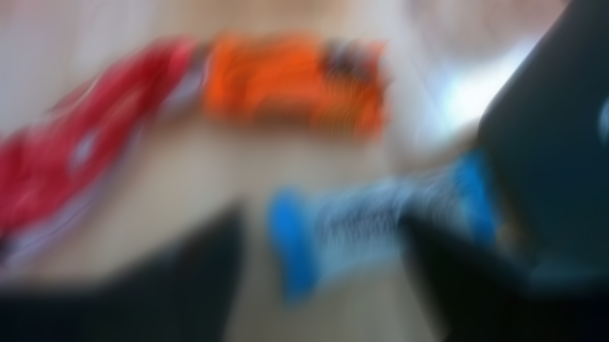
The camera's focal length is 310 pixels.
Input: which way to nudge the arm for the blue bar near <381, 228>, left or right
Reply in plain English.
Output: Easy: right.
